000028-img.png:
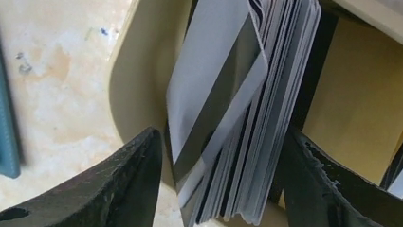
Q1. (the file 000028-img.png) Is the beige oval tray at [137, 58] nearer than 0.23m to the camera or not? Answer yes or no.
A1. yes

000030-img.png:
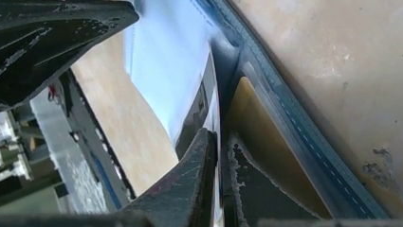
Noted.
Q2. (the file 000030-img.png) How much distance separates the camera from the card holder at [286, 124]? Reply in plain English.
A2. I'd estimate 0.12m.

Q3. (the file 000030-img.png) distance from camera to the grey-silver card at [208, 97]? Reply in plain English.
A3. The depth is 0.15m.

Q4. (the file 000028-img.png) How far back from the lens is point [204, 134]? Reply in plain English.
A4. Somewhere near 0.13m.

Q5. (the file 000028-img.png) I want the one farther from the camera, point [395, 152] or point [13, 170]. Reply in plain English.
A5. Point [13, 170] is further away.

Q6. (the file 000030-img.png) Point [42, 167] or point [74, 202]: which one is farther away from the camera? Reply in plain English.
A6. That would be point [42, 167].

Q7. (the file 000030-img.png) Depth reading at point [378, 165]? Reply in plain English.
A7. It's about 0.10m away.

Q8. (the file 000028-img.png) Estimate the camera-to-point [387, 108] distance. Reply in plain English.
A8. Somewhere near 0.14m.

